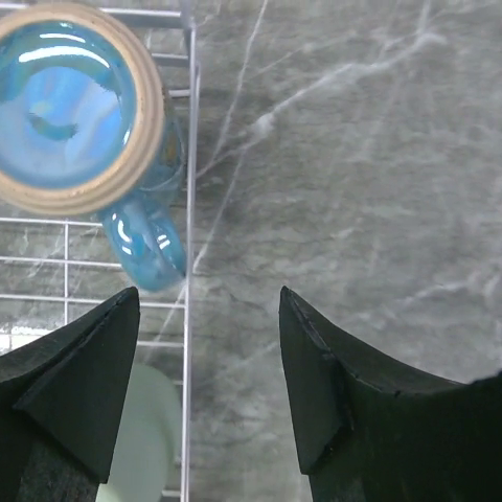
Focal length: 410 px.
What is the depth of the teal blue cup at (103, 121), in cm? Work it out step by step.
Real span ≈ 7.4 cm
Opposite edges: (44, 214), (148, 53)
Span in the image = √((148 − 44)² + (214 − 53)²) = 192 px
Depth = focal length × real span ÷ span in the image = 410 × 7.4 ÷ 192 = 15.8 cm
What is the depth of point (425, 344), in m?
0.321
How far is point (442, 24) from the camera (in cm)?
30.8
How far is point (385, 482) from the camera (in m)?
0.059
